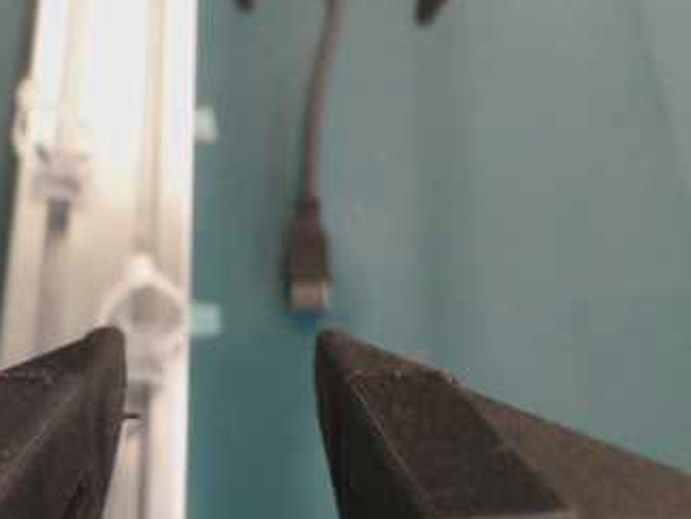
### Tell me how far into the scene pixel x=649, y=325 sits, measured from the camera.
487 millimeters

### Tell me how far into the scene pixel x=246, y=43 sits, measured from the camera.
548 millimeters

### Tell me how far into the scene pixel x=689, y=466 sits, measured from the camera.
454 millimeters

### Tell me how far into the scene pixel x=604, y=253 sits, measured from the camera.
505 millimeters

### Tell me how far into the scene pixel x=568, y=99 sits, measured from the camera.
551 millimeters

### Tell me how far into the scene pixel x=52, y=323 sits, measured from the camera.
432 millimeters

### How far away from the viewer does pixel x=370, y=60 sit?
551 millimeters

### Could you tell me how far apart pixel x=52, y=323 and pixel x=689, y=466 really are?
214 millimeters

